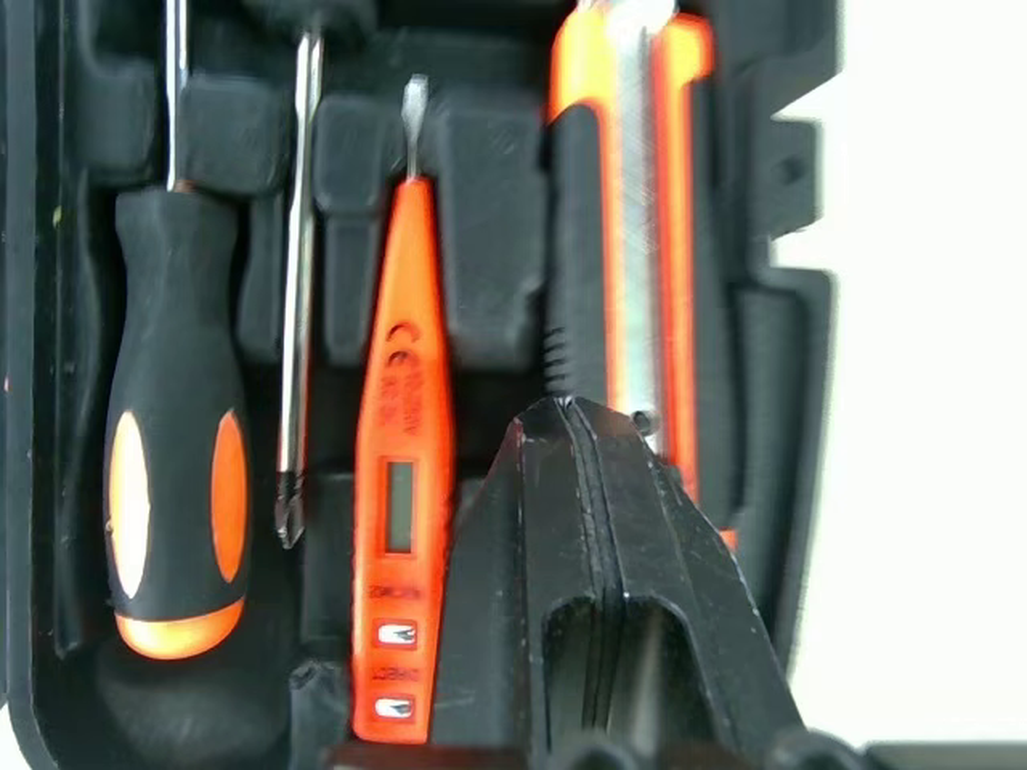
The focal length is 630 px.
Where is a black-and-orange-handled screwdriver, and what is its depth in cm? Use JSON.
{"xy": [405, 433], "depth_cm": 10.7}
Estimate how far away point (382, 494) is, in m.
0.107
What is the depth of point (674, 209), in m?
0.107
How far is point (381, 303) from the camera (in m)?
0.106
